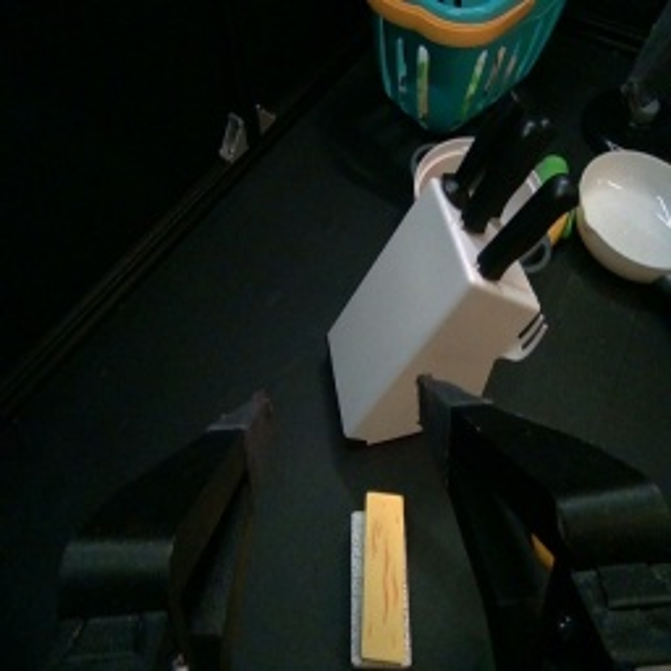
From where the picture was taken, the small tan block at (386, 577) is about 0.227 m away.
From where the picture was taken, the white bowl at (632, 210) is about 0.355 m away.
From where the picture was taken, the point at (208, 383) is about 0.321 m away.
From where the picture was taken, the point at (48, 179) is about 0.301 m away.
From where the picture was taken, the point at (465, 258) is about 0.205 m away.
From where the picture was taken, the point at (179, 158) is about 0.382 m away.
